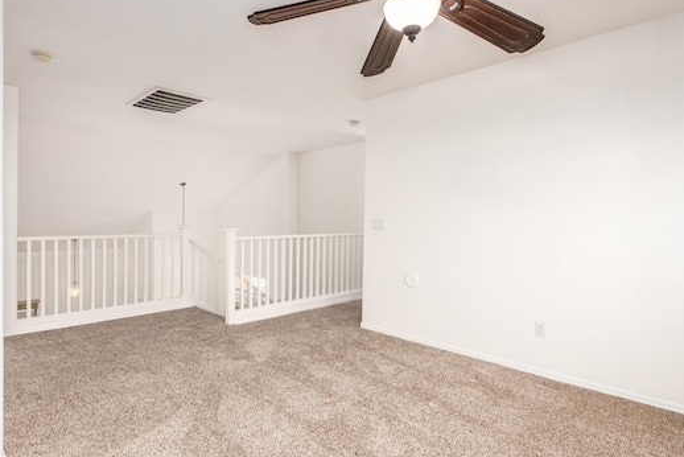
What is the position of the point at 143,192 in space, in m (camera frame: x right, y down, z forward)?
(-3.05, -0.56, 5.92)

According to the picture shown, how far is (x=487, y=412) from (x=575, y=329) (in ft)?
2.96

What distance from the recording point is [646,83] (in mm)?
2347

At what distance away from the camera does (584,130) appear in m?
2.57

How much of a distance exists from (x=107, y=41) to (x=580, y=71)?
3064mm

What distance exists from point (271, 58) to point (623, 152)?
7.77 ft

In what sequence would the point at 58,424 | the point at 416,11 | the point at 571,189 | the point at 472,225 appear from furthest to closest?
the point at 472,225, the point at 571,189, the point at 58,424, the point at 416,11

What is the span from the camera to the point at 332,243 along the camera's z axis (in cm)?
486

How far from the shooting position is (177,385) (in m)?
2.49

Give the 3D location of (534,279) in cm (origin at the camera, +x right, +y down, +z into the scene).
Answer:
(135, 36, 280)

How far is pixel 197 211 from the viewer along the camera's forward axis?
7.01 meters

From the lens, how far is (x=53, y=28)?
225cm

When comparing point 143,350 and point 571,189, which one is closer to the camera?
point 571,189

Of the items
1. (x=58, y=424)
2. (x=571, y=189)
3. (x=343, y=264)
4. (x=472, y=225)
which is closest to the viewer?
(x=58, y=424)

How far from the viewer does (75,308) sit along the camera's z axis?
22.8 feet

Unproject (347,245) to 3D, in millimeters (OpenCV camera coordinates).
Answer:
(71, 207, 5012)

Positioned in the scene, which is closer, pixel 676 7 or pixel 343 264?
pixel 676 7

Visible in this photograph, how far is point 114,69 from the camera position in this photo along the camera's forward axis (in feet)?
9.51

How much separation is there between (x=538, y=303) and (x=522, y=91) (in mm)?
1507

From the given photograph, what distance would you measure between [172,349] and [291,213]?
363 cm

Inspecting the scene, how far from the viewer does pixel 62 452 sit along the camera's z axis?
5.77ft

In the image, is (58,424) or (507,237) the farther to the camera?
(507,237)

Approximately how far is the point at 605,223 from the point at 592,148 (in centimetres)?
49
